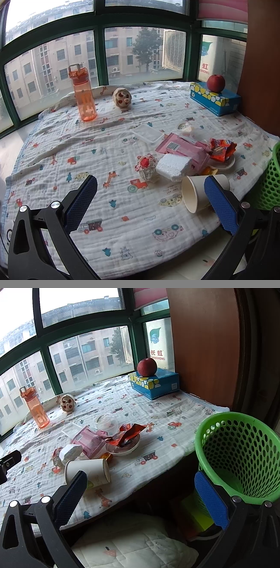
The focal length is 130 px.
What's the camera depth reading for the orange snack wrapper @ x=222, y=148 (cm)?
29.7 cm
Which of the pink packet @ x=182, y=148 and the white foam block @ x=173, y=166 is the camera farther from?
the pink packet
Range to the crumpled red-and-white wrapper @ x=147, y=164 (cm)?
27.8 cm
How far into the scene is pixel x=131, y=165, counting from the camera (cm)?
33.6 cm
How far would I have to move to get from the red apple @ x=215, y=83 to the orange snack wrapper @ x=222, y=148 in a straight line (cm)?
33.4 cm
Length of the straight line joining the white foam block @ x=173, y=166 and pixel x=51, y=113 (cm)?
68.1 cm
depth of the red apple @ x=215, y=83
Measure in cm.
46.5 cm
